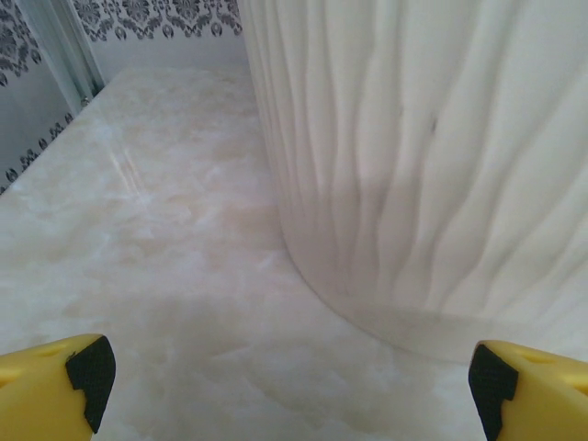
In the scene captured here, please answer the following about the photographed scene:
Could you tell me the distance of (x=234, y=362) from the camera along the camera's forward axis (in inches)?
7.24

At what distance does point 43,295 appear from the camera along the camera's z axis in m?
0.221

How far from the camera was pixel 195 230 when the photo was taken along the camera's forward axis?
0.824ft

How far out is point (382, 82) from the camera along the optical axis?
9.1 centimetres

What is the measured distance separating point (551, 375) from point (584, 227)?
0.046 meters

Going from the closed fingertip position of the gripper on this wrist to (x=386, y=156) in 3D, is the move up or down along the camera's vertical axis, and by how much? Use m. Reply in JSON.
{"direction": "up", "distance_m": 0.054}

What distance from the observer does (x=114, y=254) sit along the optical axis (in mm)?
241

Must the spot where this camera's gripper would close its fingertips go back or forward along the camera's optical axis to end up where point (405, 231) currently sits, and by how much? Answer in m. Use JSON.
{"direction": "forward", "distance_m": 0.029}

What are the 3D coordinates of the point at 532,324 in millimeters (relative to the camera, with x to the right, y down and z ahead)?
(93, 39, 136)

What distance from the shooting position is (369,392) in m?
0.169

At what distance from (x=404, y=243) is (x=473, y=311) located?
4.1cm

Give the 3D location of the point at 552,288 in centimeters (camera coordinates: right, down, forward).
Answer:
(8.6, 2.1, 11.6)

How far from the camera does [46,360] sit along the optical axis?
0.244 feet

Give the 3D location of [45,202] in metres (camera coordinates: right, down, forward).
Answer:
(-0.192, -0.017, 0.284)

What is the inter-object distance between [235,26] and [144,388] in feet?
1.273

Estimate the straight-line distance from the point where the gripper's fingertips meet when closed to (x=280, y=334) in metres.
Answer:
0.102

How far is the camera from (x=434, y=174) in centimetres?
10.1

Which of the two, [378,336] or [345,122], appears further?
[378,336]

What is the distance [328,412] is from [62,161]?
12.11 inches

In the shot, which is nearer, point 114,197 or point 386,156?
point 386,156

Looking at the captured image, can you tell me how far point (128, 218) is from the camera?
0.264 meters

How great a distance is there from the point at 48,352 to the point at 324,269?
12.3 centimetres

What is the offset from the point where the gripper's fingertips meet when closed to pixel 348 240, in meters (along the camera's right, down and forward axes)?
(0.024, -0.027, 0.053)

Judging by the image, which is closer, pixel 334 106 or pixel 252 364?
pixel 334 106

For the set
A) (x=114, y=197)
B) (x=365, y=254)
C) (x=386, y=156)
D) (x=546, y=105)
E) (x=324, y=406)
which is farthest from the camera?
(x=114, y=197)

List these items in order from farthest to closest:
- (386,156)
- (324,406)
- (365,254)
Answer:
(324,406) → (365,254) → (386,156)

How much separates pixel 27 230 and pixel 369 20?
0.927 feet
